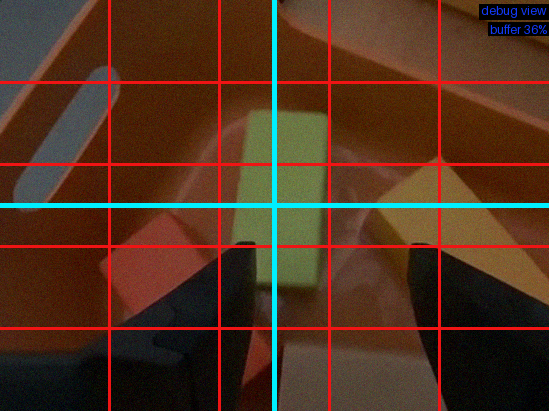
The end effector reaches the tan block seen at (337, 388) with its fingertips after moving 0.3 centimeters to the right, 4.4 centimeters down and 0.7 centimeters forward.
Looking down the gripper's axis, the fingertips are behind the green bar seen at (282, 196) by 4.2 centimeters.
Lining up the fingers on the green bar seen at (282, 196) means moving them 1.4 centimeters to the left and 0.3 centimeters up.
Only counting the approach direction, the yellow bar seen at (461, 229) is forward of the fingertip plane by 3.4 centimeters.
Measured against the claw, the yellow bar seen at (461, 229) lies right.
